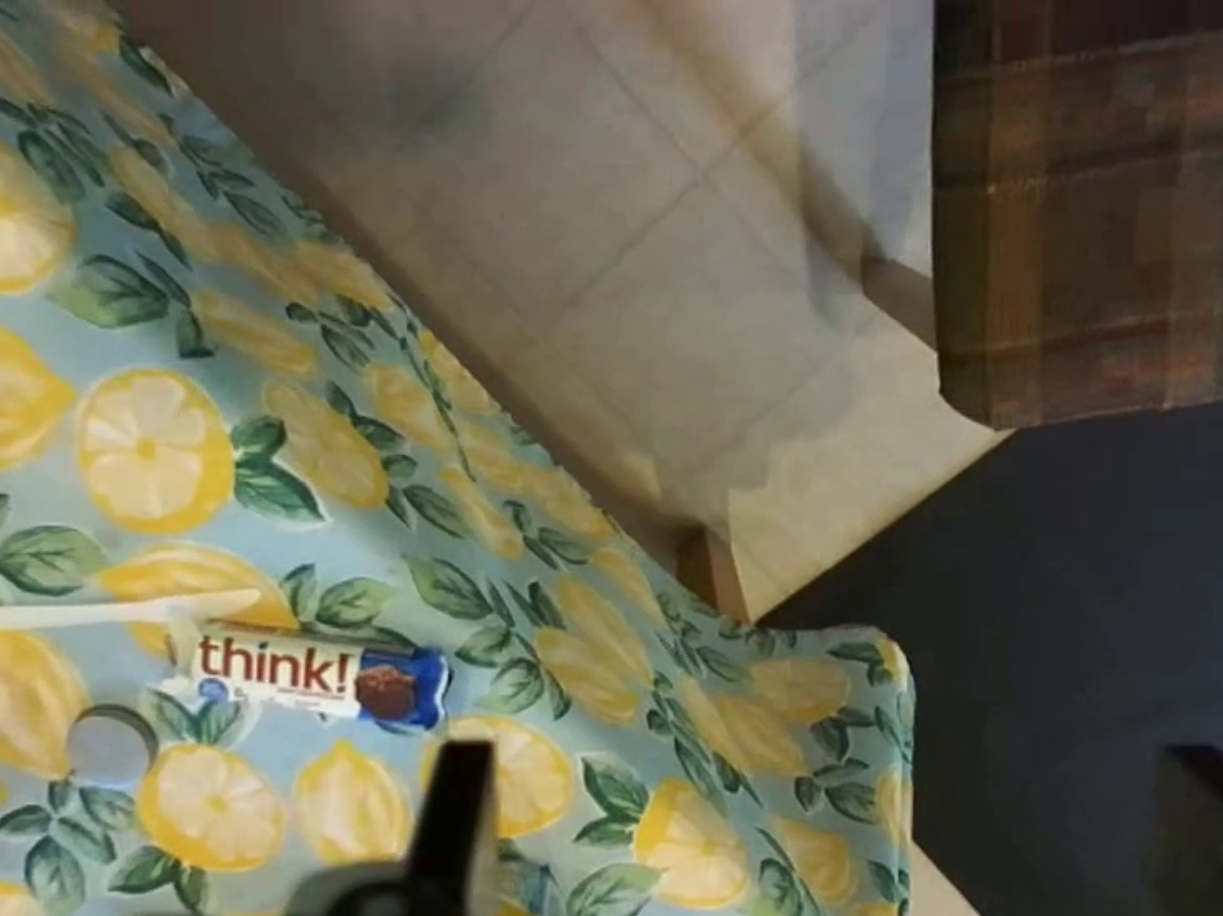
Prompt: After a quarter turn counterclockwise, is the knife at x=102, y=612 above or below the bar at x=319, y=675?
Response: below

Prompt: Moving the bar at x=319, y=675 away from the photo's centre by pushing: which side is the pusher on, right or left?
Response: right

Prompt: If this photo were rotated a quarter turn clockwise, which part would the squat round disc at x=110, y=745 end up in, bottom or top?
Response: top

